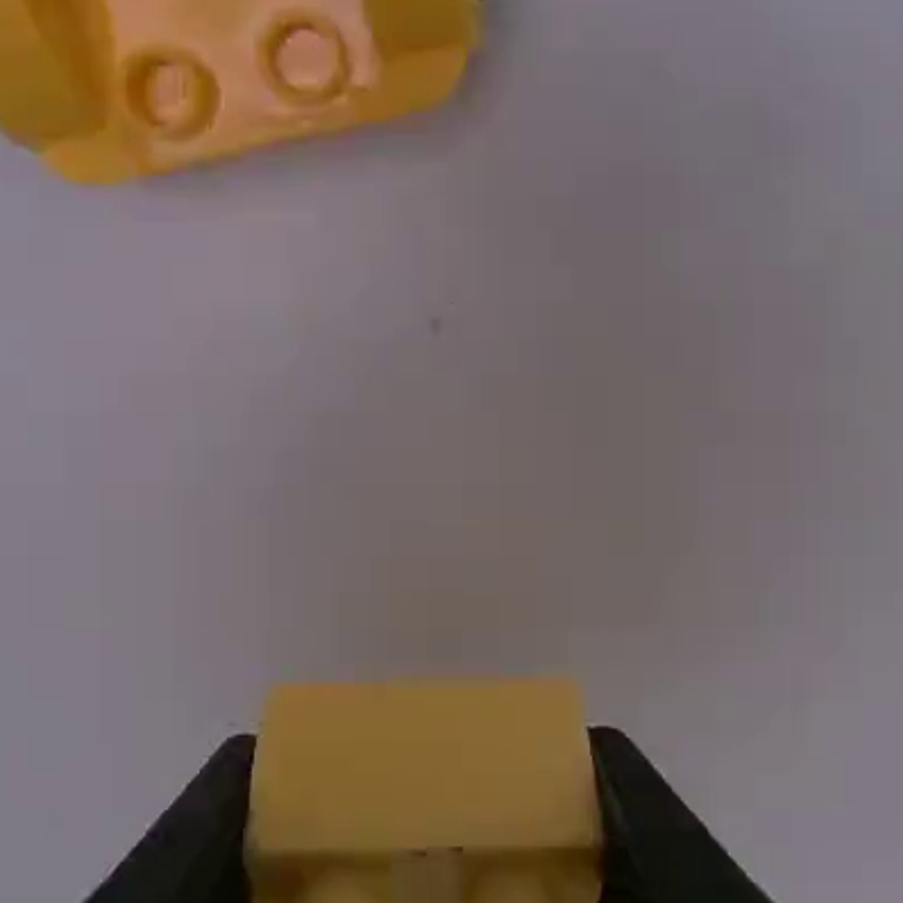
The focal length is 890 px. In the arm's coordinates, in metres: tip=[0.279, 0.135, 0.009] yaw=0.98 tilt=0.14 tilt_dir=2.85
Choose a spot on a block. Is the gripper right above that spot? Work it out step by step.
Block: at (137, 39)
Where the gripper would land: (435, 783)
Offset right in the picture: about -0.033 m
Offset up in the picture: about 0.076 m
Picture right, in the arm's axes = (cos(yaw), sin(yaw)) = (cos(0.98), sin(0.98)) = (0.557, 0.830)
Picture up, in the arm's axes = (-sin(yaw), cos(yaw)) = (-0.830, 0.557)
Move = offset right * picture right + offset up * picture up = -0.033 * (0.557, 0.830) + 0.076 * (-0.830, 0.557) = (-0.081, 0.015) m
Goal = tip + move = (0.279, 0.135) + (-0.081, 0.015) = (0.198, 0.150) m
Distance to move = sqrt((-0.081)^2 + 0.015^2) = 0.082 m
Lined up (within 0.02 m)? 0.082 >= 0.02, so no
